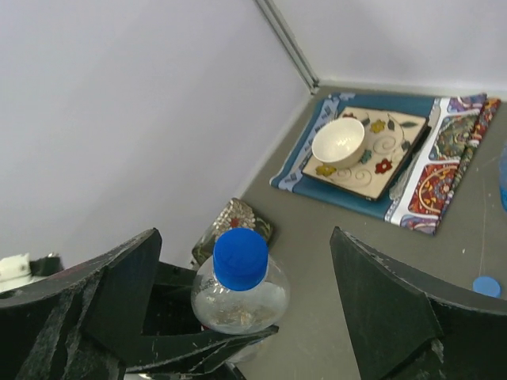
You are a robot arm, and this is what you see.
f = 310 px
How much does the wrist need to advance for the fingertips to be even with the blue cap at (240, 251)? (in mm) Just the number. 6
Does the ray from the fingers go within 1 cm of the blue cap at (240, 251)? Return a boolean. false
